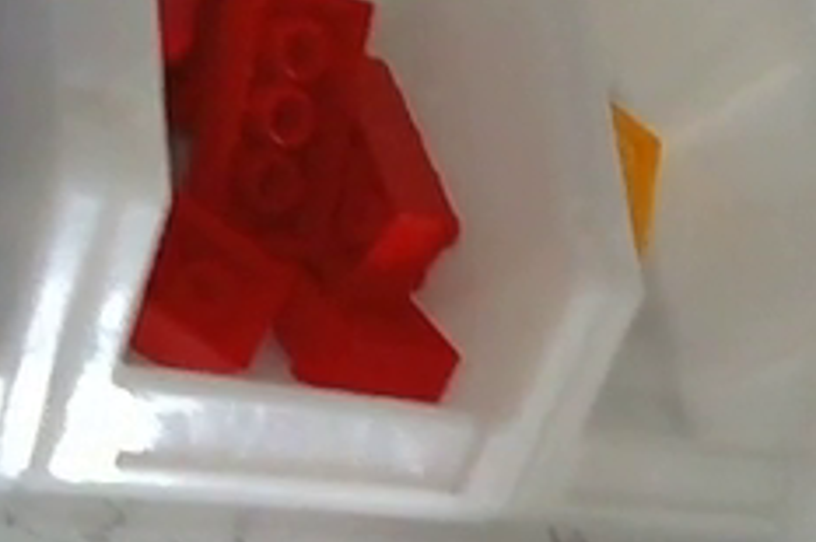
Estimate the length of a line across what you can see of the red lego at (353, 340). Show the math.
Physical size: about 4.4 cm
Endpoints: (277, 324), (455, 362)
Size in the image = sqrt((455 - 277)^2 + (362 - 324)^2) = 182 px
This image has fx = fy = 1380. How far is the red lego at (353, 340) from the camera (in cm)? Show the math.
Distance = focal length * physical size / size in the image = 1380 * 4.4 / 182 = 33.4 cm
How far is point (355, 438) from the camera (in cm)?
30.6
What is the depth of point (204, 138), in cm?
32.9
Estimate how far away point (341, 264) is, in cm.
33.5
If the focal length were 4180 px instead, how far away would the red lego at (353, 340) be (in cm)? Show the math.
Distance = focal length * physical size / size in the image = 4180 * 4.4 / 182 = 101.1 cm
